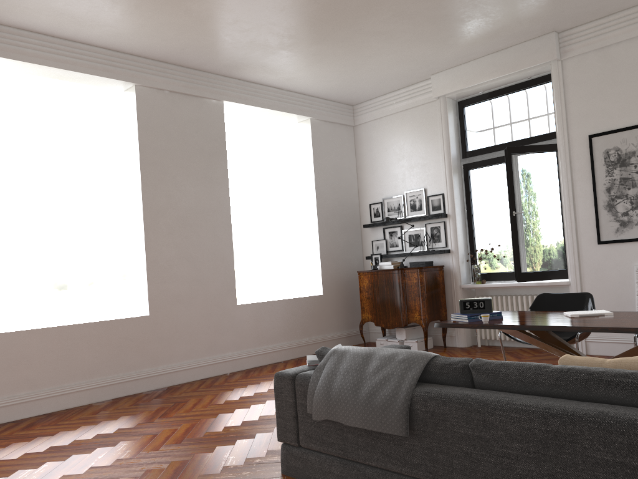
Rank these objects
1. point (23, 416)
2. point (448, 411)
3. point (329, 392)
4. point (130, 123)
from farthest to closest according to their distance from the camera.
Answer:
point (130, 123), point (23, 416), point (329, 392), point (448, 411)

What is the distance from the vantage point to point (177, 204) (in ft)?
22.8

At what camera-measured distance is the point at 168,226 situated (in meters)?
6.83

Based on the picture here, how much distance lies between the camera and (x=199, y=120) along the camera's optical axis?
725cm

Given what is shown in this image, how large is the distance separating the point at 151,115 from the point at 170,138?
35 cm

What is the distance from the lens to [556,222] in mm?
7139

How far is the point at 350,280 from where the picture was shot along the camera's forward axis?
9.08 metres

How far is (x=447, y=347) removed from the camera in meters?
8.14

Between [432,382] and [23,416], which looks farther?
[23,416]

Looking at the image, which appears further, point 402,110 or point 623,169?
point 402,110

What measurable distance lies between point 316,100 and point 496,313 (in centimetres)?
522

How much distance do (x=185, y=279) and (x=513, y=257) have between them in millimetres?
4193

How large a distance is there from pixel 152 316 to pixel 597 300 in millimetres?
5357

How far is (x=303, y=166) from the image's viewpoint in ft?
29.0

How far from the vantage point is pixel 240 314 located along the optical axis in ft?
24.6

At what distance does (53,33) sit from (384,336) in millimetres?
6125

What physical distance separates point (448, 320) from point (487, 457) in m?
2.38

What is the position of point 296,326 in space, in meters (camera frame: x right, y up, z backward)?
(-0.33, -1.11, -8.18)

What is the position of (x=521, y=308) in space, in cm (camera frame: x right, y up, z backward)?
(275, -77, -750)

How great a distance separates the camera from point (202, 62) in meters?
7.01

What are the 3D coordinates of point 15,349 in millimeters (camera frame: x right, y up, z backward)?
(-3045, -984, -5549)

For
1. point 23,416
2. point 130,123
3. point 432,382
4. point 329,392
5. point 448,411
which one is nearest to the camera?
point 448,411
